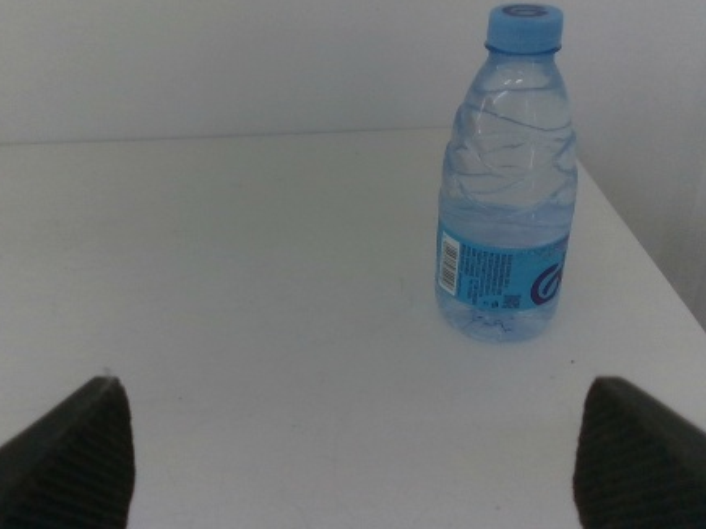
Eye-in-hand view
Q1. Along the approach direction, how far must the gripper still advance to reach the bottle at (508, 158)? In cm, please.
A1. Estimated 23 centimetres.

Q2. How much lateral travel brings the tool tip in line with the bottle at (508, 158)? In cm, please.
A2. I'd say 8 centimetres to the right.

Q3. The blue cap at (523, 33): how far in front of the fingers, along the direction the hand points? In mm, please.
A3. Estimated 221 millimetres.

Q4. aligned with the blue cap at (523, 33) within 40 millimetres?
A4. No.

